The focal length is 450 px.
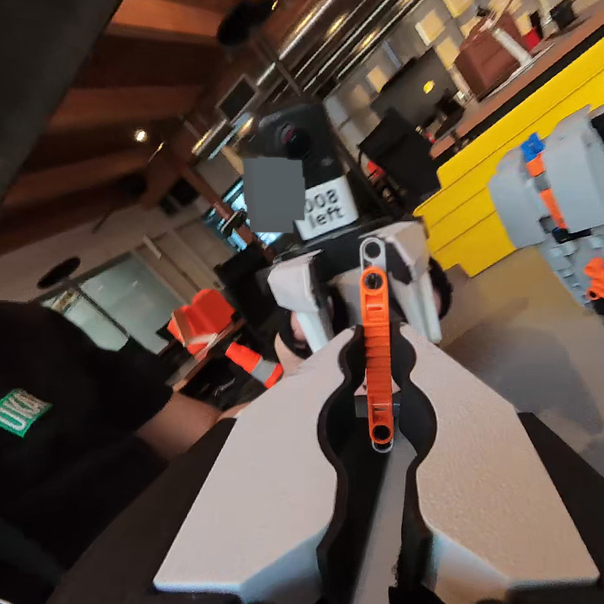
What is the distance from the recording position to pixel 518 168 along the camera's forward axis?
23.4 centimetres

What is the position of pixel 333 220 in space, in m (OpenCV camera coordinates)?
(0.026, -0.051, 0.307)

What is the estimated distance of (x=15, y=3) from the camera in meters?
3.30

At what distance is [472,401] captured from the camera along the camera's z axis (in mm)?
91

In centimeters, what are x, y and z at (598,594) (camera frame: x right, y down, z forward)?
(4.1, 4.0, 5.0)

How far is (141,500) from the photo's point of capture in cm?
7.9

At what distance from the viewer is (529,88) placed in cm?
148.4

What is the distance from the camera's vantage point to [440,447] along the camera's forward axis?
0.08 meters

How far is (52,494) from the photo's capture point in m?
0.33

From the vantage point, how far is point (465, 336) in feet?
1.25

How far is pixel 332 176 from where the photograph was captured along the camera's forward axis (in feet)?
0.97
